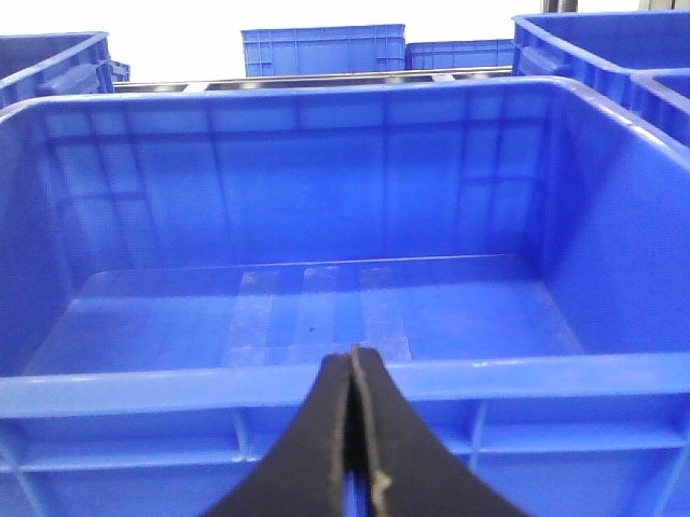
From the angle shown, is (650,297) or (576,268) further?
(576,268)

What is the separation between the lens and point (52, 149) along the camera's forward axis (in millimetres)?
409

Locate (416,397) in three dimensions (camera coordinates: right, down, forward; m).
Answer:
(0.018, 0.041, 0.143)

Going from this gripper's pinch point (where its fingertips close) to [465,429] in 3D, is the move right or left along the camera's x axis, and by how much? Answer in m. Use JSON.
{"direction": "right", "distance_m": 0.034}

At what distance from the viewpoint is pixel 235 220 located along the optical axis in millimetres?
447

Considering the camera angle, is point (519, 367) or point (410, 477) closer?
point (410, 477)

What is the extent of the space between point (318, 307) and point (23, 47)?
0.555 meters

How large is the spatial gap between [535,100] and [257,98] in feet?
0.688

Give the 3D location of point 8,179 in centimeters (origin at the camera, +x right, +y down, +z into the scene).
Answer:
(-23.2, -4.7, 36.3)

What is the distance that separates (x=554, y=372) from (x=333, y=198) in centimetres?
31.0

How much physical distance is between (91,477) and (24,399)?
4.2 cm

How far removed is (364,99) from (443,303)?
168 millimetres

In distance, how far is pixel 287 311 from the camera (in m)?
0.415

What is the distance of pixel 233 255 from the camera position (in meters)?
0.464

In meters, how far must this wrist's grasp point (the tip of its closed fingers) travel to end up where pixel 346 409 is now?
0.028

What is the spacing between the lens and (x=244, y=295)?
1.430ft

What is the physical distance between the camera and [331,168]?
1.395 feet

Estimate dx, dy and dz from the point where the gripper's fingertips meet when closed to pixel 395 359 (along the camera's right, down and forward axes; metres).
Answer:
(0.031, 0.046, 0.250)

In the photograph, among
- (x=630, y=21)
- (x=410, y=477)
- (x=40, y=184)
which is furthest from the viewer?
(x=630, y=21)

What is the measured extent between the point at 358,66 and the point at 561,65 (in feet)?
2.462

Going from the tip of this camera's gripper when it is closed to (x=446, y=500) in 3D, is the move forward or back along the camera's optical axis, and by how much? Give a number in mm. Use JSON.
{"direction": "back", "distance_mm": 54}

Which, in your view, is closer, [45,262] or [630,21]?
[45,262]

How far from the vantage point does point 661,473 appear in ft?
0.542

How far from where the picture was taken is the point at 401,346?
1.238ft

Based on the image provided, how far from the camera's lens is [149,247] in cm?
45.9

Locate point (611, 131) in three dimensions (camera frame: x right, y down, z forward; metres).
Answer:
(0.161, -0.071, 0.326)

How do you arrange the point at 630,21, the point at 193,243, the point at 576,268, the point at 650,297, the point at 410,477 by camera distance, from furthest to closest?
the point at 630,21, the point at 193,243, the point at 576,268, the point at 650,297, the point at 410,477
